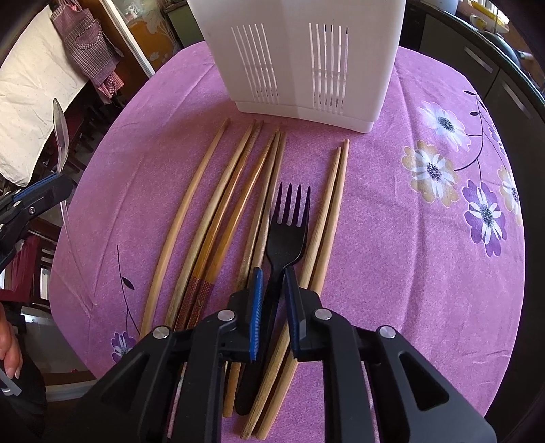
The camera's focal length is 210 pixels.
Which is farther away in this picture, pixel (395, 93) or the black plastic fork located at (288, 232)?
Pixel (395, 93) lies farther out.
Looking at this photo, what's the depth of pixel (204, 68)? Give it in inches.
It's about 9.6 inches away.
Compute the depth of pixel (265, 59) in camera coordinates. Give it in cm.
Looks like 11.5 centimetres.
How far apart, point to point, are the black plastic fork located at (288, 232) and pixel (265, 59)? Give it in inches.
roughly 5.0 inches
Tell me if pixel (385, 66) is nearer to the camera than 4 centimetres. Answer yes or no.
No.
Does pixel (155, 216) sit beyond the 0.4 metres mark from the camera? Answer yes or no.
No.
